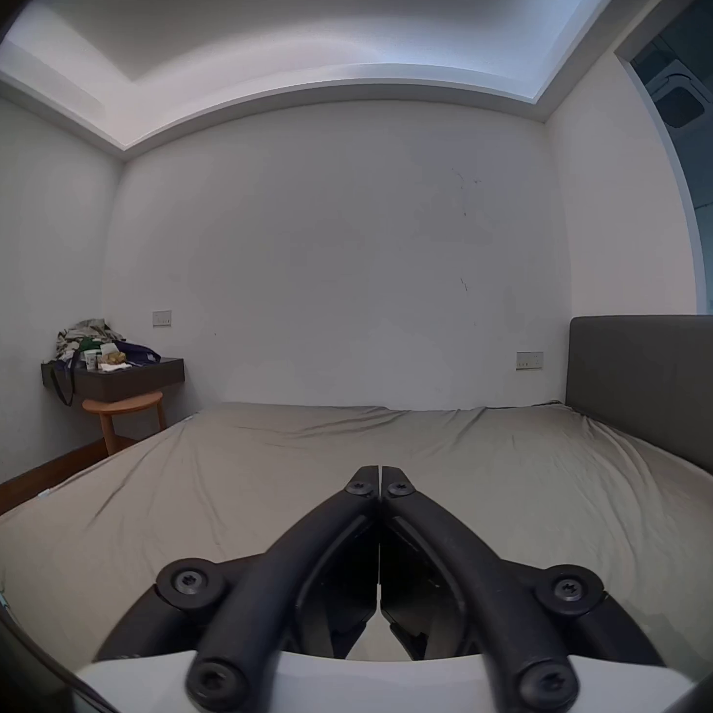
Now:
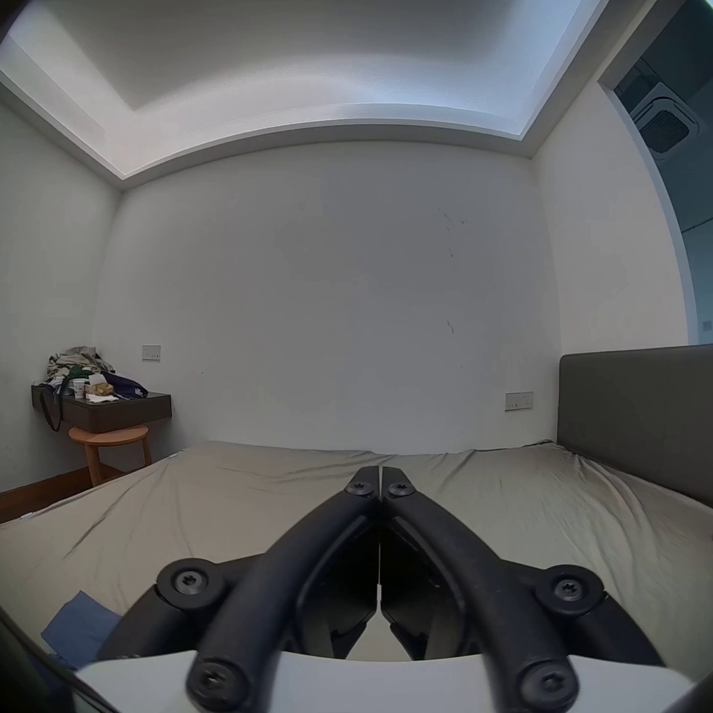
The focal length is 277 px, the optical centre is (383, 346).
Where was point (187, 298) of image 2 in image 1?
[197, 261]
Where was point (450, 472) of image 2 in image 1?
[463, 427]
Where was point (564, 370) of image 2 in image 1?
[575, 332]
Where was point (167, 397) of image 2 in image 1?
[180, 361]
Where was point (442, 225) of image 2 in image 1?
[455, 184]
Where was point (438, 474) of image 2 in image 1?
[451, 429]
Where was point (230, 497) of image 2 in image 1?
[249, 455]
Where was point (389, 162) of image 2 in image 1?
[401, 122]
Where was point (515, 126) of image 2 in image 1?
[529, 90]
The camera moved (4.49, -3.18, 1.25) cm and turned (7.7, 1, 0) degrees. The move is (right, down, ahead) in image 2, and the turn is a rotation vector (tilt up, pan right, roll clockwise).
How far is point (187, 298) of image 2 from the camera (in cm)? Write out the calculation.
Same point in image 1: (197, 261)
Lens distortion: too large to triangulate
Depth by eye ≈ 138.0 cm
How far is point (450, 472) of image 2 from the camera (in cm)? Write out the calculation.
Same point in image 1: (463, 427)
Lens distortion: too large to triangulate
Depth by eye ≈ 107.0 cm
